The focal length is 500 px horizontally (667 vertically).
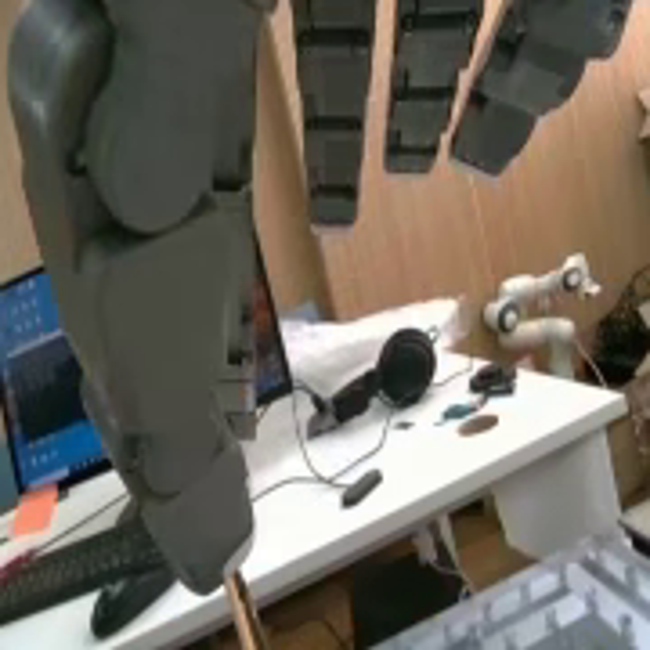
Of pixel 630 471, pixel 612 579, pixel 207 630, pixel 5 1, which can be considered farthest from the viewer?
pixel 5 1

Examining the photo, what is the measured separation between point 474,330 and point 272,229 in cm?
111.7

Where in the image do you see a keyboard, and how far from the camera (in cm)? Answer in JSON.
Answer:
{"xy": [55, 572], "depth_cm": 75.1}

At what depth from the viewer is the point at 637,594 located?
26.5 centimetres

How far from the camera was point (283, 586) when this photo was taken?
1.876 ft

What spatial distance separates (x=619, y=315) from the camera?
2.790 meters

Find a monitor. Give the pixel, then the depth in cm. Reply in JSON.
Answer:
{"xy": [37, 380], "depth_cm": 91.1}

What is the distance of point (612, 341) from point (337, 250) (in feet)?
5.211

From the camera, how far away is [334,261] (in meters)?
2.447

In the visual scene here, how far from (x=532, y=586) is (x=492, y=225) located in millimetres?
2478

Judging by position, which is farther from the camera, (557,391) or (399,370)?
(399,370)

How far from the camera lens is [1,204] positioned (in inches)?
95.74

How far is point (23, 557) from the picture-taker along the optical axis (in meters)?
0.906

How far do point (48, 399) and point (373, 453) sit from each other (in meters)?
0.617

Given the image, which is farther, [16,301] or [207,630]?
[16,301]

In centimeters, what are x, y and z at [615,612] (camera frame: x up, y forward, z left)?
(-11.2, 26.0, -15.0)

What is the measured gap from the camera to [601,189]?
279.0cm

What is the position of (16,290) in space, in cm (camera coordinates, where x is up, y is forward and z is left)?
(5.0, 92.0, 59.5)

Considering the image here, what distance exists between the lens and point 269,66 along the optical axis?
8.346ft
